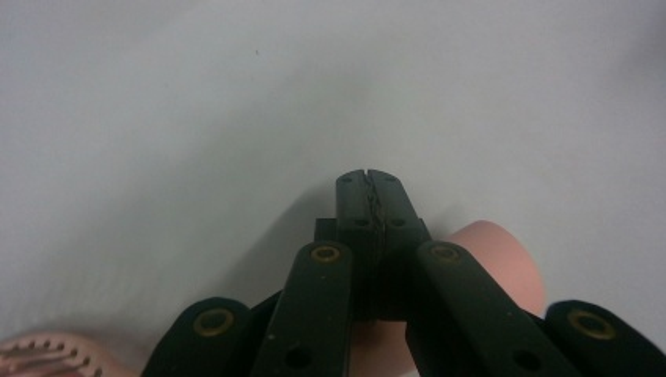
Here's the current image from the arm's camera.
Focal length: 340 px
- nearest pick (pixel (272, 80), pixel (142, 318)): pixel (142, 318)
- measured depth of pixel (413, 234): 7.9cm
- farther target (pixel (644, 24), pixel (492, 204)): pixel (644, 24)
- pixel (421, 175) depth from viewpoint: 12.5cm
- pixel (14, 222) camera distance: 11.2cm
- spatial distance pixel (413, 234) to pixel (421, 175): 5.0cm
